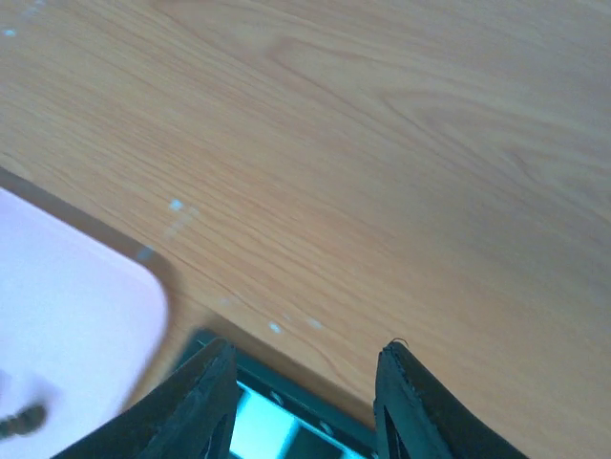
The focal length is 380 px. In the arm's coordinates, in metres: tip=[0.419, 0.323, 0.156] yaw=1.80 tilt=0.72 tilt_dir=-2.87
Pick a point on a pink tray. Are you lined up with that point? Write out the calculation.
Pink tray: at (83, 311)
Where the gripper would land if lowered straight down: (320, 343)
Error right in the picture ≈ -0.151 m
Error up in the picture ≈ 0.018 m
Picture right, in the arm's axes = (cos(yaw), sin(yaw)) = (cos(1.80), sin(1.80)) = (-0.227, 0.974)
Picture up, in the arm's axes = (-sin(yaw), cos(yaw)) = (-0.974, -0.227)
Move = error right × picture right + error up × picture up = -0.151 × (-0.227, 0.974) + 0.018 × (-0.974, -0.227) = (0.017, -0.151) m
New position = tip + move = (0.419, 0.323) + (0.017, -0.151) = (0.436, 0.172) m
Length of the move = √(0.017² + (-0.151)²) = 0.152 m
Lined up (within 0.02 m)? 0.152 ≥ 0.02, so no
